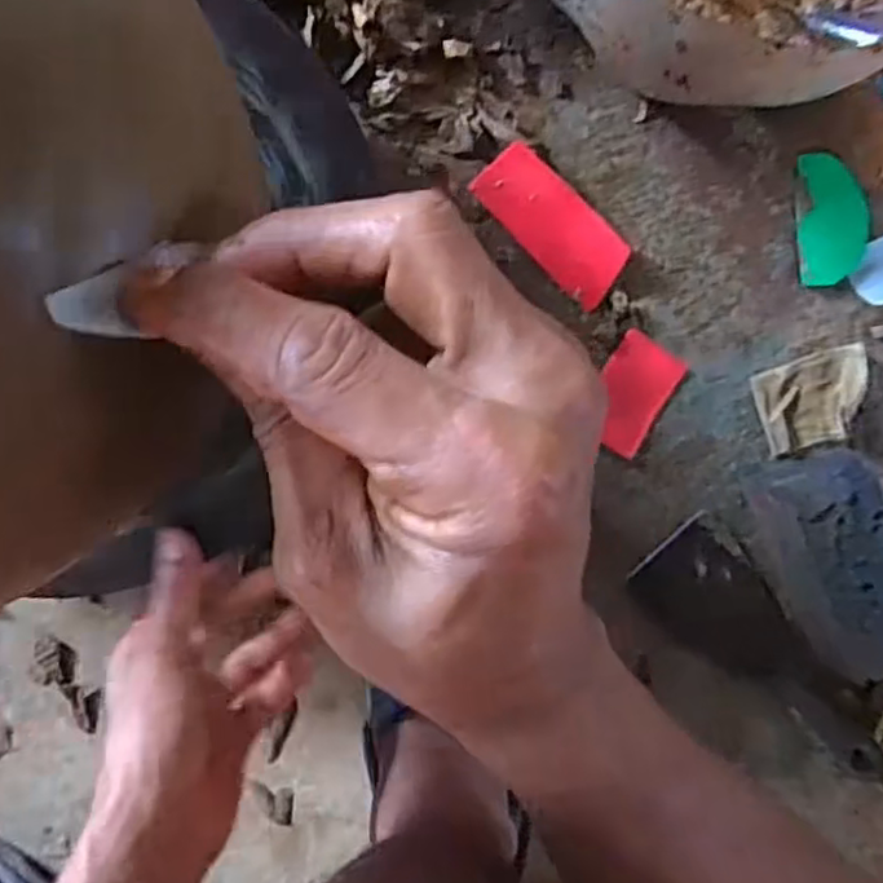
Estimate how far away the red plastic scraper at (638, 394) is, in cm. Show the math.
Opposite edges: (663, 347), (602, 446)
True span ≈ 7.5 cm
Span in pixels = √((663 − 602)² + (446 − 347)²) = 116 px
Focal length ≈ 830 px
Depth = focal length × true span / span in pixels = 830 × 7.5 / 116 = 53.7 cm
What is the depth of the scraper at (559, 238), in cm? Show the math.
Opposite edges: (490, 162), (614, 286)
True span ≈ 11.3 cm
Span in pixels = √((614 − 490)² + (286 − 162)²) = 175 px
Depth = focal length × true span / span in pixels = 830 × 11.3 / 175 = 53.6 cm
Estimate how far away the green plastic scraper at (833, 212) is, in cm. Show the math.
Opposite edges: (829, 152), (829, 287)
True span ≈ 8.7 cm
Span in pixels = 287 − 152 = 135 px
Depth = focal length × true span / span in pixels = 830 × 8.7 / 135 = 53.5 cm
